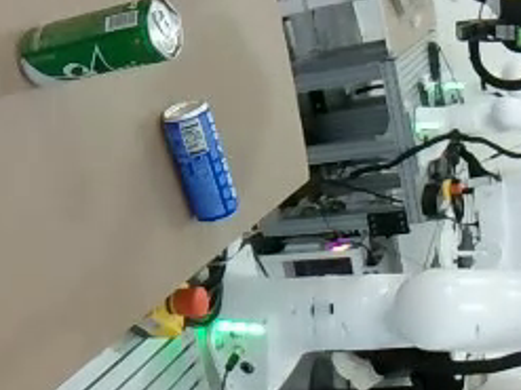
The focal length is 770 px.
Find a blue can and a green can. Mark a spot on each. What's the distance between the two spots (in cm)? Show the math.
Blue can: pixel (186, 123), depth ≈ 80.9 cm
Green can: pixel (131, 34), depth ≈ 56.8 cm
Gap across the image ≈ 6.2 cm
Depth gap = 80.9 - 56.8 = 24.1 cm
Total distance = √(gap across the image² + depth gap²) = √(6.2² + 24.1²) = 24.9 cm
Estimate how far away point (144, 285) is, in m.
0.78
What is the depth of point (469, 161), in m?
3.10
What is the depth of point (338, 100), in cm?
317.4
